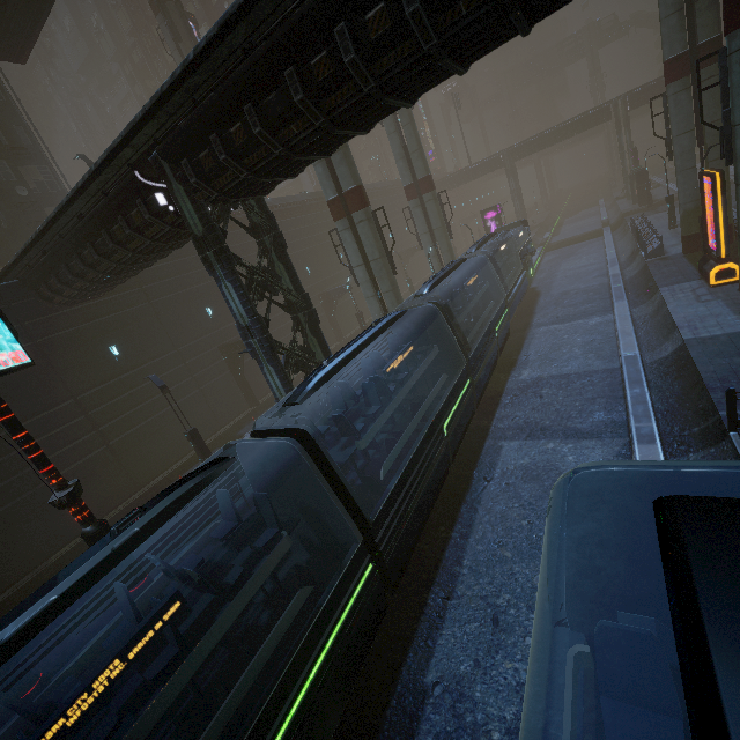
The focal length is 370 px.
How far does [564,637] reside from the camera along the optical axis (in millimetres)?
7617

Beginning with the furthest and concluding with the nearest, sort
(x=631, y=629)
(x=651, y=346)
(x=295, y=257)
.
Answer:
(x=295, y=257), (x=651, y=346), (x=631, y=629)

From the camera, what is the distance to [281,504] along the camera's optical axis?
8430mm

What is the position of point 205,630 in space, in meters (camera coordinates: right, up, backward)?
(-2.50, -3.96, -5.62)

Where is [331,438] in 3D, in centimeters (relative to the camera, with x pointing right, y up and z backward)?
(-105, -187, -1004)

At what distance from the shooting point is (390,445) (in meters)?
10.6

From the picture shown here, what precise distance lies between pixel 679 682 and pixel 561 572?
6.32 metres

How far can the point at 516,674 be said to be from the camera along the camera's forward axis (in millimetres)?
7352

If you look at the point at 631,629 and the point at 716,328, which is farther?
the point at 716,328

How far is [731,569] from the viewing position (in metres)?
2.07

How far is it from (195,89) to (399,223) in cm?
4539

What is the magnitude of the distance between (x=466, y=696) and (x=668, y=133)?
27.3 m

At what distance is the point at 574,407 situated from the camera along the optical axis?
1452 centimetres

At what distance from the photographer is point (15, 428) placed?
7.93m

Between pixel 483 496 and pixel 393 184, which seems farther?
pixel 393 184

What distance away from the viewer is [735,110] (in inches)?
457

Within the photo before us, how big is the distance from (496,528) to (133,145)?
1463 cm

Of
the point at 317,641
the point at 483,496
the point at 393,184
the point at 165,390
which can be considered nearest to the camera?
the point at 317,641

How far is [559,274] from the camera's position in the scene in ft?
107

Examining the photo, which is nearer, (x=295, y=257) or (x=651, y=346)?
(x=651, y=346)

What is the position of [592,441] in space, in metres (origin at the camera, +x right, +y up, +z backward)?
(7.50, -2.40, -12.47)

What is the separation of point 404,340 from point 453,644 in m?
9.78

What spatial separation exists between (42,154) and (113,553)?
1451 inches
